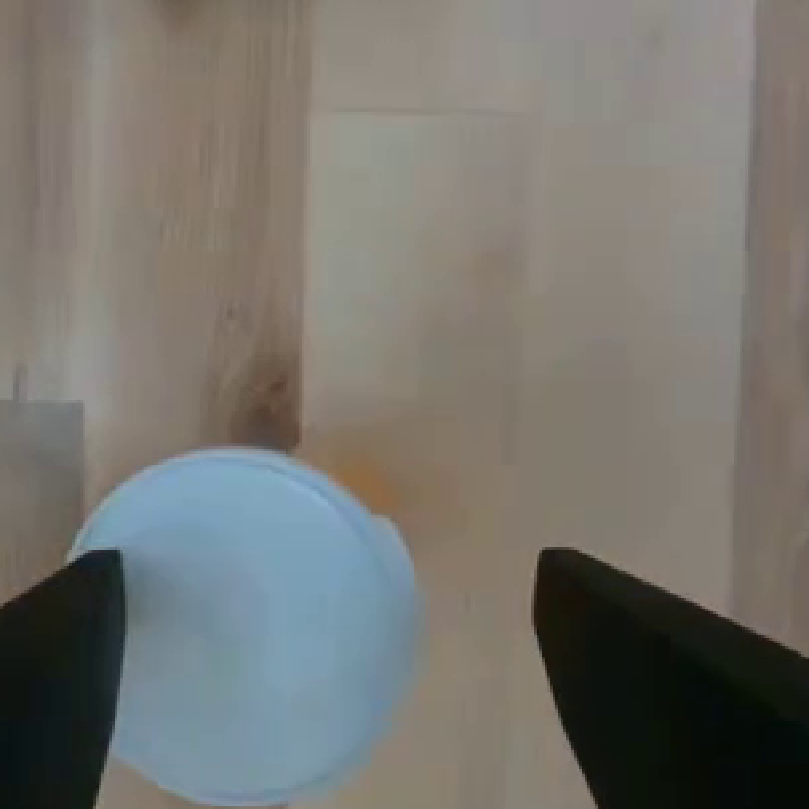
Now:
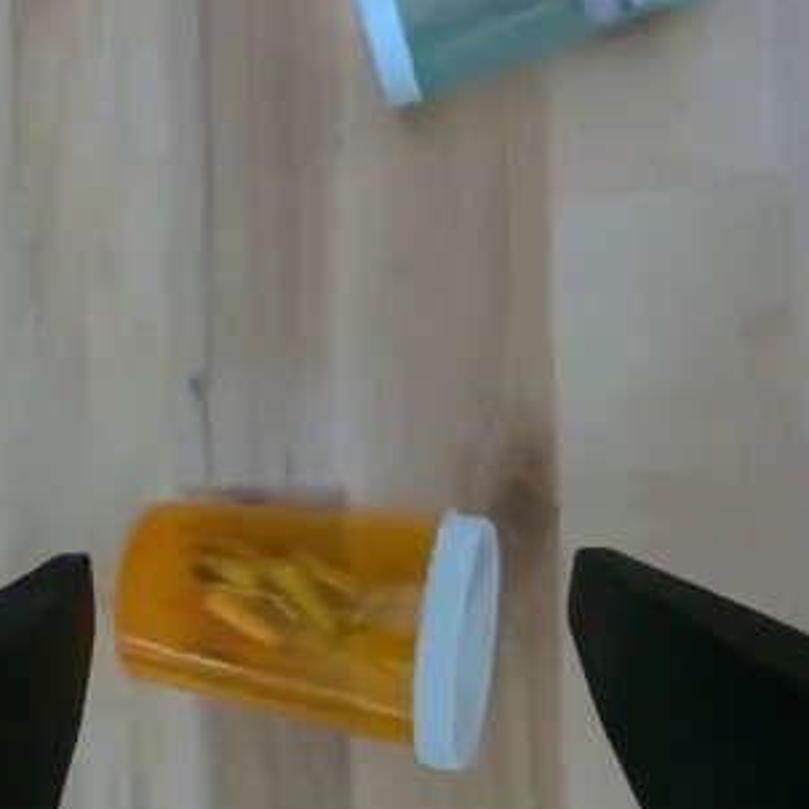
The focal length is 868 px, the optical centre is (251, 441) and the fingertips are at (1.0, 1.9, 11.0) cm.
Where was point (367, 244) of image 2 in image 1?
[117, 134]
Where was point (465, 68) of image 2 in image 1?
out of view
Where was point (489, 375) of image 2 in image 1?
[241, 286]
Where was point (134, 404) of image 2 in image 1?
out of view
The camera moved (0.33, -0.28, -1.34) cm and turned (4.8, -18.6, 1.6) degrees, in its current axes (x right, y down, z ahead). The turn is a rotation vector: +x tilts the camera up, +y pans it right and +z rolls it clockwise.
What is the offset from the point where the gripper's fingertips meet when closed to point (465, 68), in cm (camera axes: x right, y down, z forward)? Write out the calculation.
Match in image 1: out of view, so can't triangulate
Depth ~ 17.6 cm
Right of the camera = (x - centre x) * depth / focal length = (465 - 251) * 17.6 / 868 = 4.3 cm
Down from the camera = (y - centre y) * depth / focal length = (68 - 441) * 17.6 / 868 = -7.6 cm
Offset = (right, down, depth) - fingertips = (4.3, -7.6, 17.6) - (1.0, 1.9, 11.0) = (3.3, -9.5, 6.6) cm
If I closed now, would that point be between the fingertips? no
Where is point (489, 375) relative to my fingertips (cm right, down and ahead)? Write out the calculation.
Match in image 1: (241, 286)
Lens distortion: small
With the camera's turn undone = (241, 286) rotated by (-4.8, 18.6, -1.6) degrees = (527, 351)
Disparity in x = 527 - 489 = 38 px
Pixels from centre = 527 - 251 = 276 px
Depth = (focal length * move right - pixels from centre * move ahead) / disparity = (868 * 0.33 - 276 * (-1.34)) / 38 = (286.44 - (-369.84)) / 38 = 656.28 / 38 = 17.3 cm
Right of the camera = (x - centre x) * depth / focal length = (489 - 251) * 17.3 / 868 = 4.7 cm
Down from the camera = (y - centre y) * depth / focal length = (375 - 441) * 17.3 / 868 = -1.3 cm
Offset = (right, down, depth) - fingertips = (4.7, -1.3, 17.3) - (1.0, 1.9, 11.0) = (3.7, -3.2, 6.3) cm
If I closed now, would that point be between the fingertips? no
